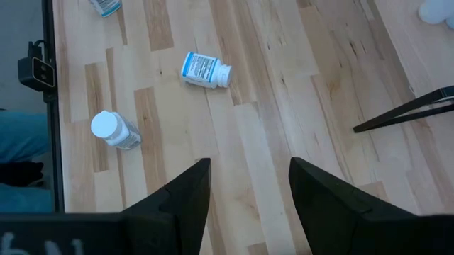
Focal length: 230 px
Sweeping upward from the bottom border of the picture, would the white cap near (x=104, y=122) be reached before the bottle near (x=206, y=73)?
Yes
Listing them left to right as the camera sees them, which should I name first, the bottle near (x=206, y=73) or the white cap near (x=104, y=122)?
The white cap
Would a right-to-left scan of this photo reach the white cap near (x=104, y=122) before the bottle near (x=206, y=73)?
No
Which of the white cap near (x=104, y=122) or the bottle near (x=206, y=73) leaves more empty space between itself and the bottom of the image?
The bottle
